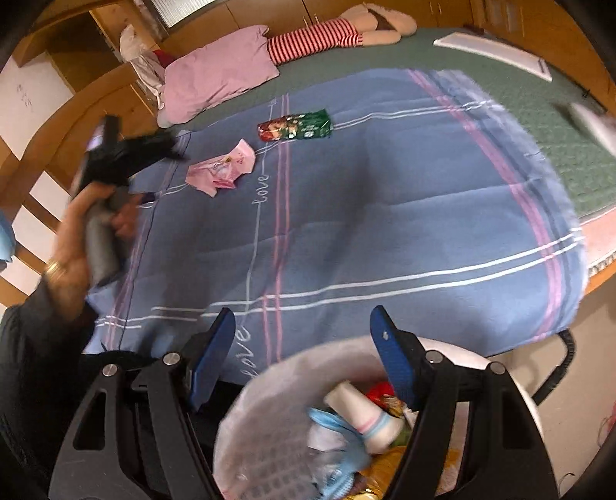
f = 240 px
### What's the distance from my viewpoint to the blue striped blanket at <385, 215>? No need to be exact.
The blue striped blanket at <385, 215> sits about 0.26 m away.

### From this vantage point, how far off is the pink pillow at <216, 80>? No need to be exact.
0.69 m from the camera.

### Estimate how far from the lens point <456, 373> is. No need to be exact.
The camera is 0.06 m from point <456, 373>.

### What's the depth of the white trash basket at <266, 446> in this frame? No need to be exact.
Roughly 0.19 m from the viewpoint.

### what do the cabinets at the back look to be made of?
They look like wood.

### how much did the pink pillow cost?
Can't tell from a photo.

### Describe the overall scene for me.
A blue cloth with white and pink stripes is spread over a green padded surface, with a crumpled pink wrapper and a red and green packet lying on it. A whitish bin holding some trash sits in front, and a hand on the left holds a dark gripper-like device. Wooden furniture, a pink pillow and a red and white striped item are in the background.

